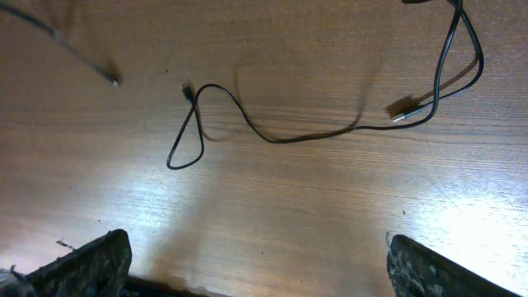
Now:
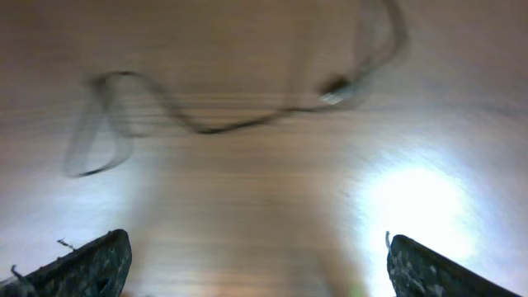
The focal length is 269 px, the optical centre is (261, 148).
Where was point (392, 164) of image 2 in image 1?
[458, 188]
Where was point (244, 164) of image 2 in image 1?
[307, 174]
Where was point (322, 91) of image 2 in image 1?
[395, 112]
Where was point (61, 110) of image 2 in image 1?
[153, 113]
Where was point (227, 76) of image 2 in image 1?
[300, 92]
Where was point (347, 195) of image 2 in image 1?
[407, 215]
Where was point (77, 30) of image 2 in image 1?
[176, 47]
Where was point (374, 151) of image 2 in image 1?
[439, 173]
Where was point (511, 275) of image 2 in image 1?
out of view
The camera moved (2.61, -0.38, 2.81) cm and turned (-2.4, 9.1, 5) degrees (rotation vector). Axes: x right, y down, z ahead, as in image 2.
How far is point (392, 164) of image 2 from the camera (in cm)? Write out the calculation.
In image 1: (458, 188)
Lens distortion: small
Corrected for the turn = (458, 188) rotated by (2.4, -9.1, -5) degrees = (400, 159)
Disparity in x = 400 - 392 = 8 px, too small to triangulate
Estimated depth ≈ 30.7 cm
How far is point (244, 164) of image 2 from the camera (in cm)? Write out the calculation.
In image 1: (307, 174)
Lens distortion: small
Corrected for the turn = (307, 174) rotated by (2.4, -9.1, -5) degrees = (265, 160)
Disparity in x = 265 - 244 = 21 px
Pixels from centre = 265 - 261 = 4 px
Depth = (focal length · move right - pixels from centre · move ahead) / disparity = (269 · 2.61 - 4 · 2.81) / 21 = (702.09 - 11.24) / 21 = 690.85 / 21 = 32.9 cm
